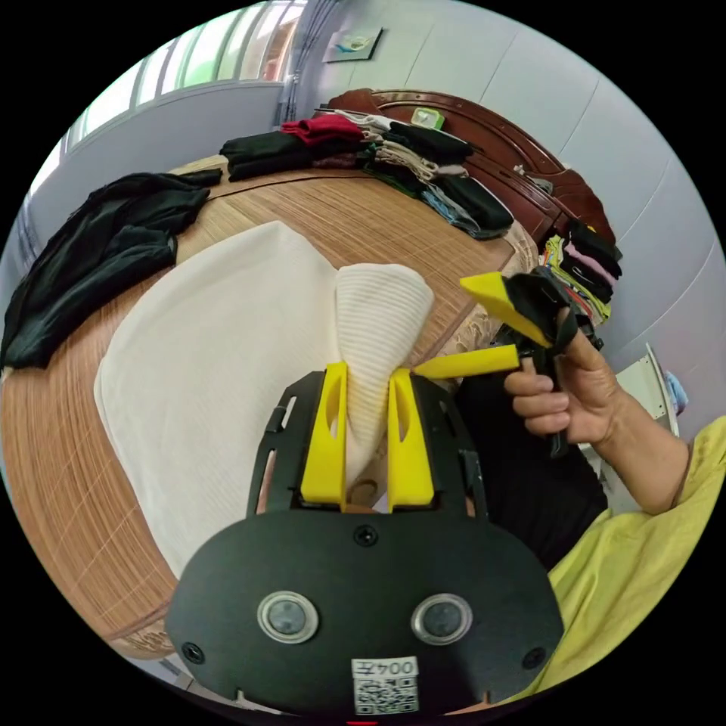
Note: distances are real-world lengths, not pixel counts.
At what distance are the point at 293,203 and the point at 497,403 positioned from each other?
2.268ft

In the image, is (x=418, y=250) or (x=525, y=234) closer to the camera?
(x=418, y=250)

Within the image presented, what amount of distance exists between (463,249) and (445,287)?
287mm

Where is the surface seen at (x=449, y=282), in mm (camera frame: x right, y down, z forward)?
(192, -200, 438)

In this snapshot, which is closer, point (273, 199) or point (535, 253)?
point (273, 199)

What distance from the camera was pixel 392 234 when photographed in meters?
0.494

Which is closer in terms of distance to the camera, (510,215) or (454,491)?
(454,491)

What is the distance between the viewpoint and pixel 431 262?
18.25 inches

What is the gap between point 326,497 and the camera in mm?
61

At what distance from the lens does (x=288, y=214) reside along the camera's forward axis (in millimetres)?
439

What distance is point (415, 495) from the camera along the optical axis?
62 millimetres

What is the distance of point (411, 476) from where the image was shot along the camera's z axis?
0.067 metres

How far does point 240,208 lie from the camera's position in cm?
41.8

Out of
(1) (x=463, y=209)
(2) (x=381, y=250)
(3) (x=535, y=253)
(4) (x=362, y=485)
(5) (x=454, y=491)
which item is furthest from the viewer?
(3) (x=535, y=253)

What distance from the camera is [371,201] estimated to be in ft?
1.931

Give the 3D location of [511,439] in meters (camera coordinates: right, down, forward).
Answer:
(0.227, 0.105, 0.274)

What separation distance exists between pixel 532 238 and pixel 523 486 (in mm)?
1203

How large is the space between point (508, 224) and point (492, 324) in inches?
26.63

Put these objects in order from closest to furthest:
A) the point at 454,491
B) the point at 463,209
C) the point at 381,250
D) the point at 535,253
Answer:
the point at 454,491, the point at 381,250, the point at 463,209, the point at 535,253

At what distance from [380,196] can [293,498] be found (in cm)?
90.6

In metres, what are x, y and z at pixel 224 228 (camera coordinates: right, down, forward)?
(-0.326, -0.330, 0.367)

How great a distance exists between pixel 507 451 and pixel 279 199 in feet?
2.647

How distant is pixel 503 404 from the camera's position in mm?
300
